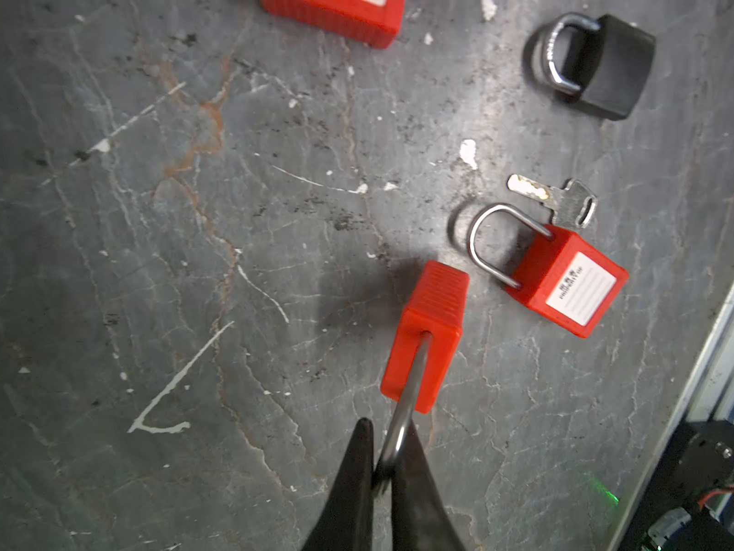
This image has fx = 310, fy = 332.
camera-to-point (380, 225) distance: 13.9 cm
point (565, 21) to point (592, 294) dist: 11.3 cm
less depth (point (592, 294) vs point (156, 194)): Point (156, 194)
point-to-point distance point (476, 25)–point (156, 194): 14.0 cm
